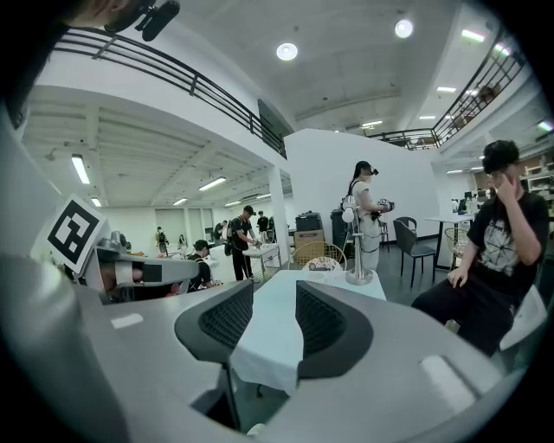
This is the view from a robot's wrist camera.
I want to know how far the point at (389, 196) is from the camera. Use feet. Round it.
About 8 feet.
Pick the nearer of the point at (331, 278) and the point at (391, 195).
That's the point at (331, 278).
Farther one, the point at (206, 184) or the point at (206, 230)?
the point at (206, 230)
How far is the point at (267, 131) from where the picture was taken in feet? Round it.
Its depth is about 11 feet.
